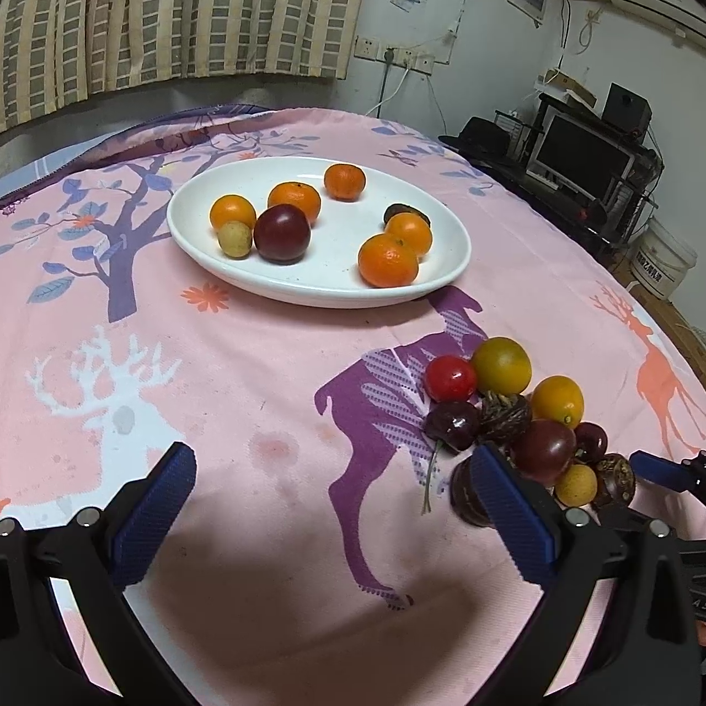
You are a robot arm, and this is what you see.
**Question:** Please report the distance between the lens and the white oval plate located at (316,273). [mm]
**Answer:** 240 millimeters.

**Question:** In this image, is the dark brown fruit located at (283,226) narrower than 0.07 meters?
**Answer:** Yep.

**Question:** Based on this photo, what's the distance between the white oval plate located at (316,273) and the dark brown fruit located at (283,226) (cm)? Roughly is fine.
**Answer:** 4 centimeters.

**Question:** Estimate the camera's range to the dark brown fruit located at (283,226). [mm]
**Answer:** 220 millimeters.

